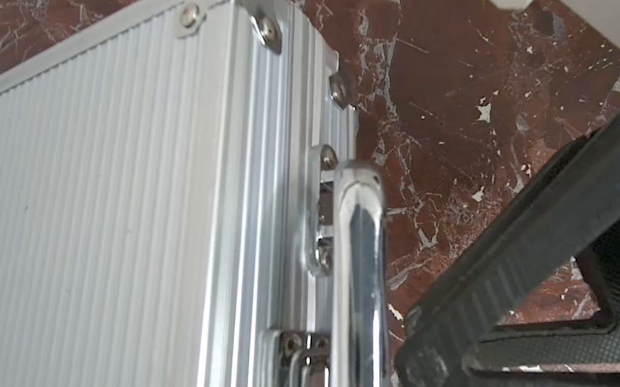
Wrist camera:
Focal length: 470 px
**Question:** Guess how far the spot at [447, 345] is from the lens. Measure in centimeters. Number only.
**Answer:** 9.9

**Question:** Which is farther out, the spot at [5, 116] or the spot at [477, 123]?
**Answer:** spot at [477, 123]

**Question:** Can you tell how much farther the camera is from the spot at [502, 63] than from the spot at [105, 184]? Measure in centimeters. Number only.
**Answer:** 16.2

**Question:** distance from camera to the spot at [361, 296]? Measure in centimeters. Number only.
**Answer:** 8.3

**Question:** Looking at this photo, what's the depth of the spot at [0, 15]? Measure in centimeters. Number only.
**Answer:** 32.1

